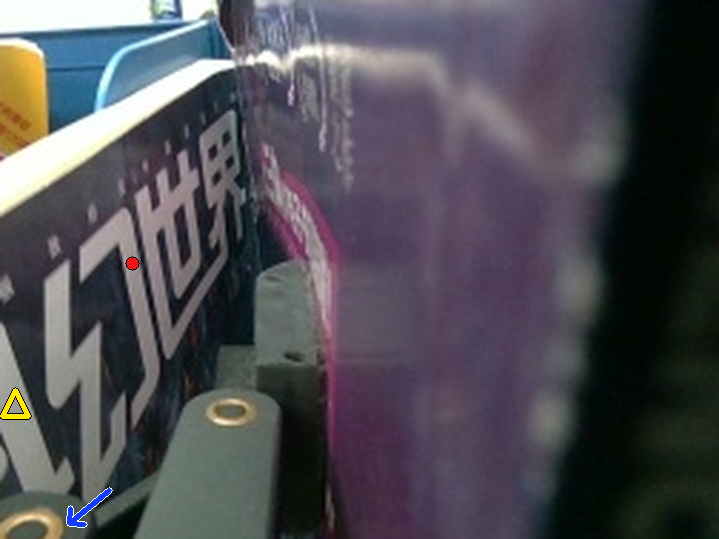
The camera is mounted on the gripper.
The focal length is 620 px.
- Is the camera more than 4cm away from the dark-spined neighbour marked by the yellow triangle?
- Yes.
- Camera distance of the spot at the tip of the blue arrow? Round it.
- Approx. 6cm.
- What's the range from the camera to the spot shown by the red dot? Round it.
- Approx. 12cm.
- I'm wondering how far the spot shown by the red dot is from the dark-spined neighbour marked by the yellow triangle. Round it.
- Approx. 4cm.
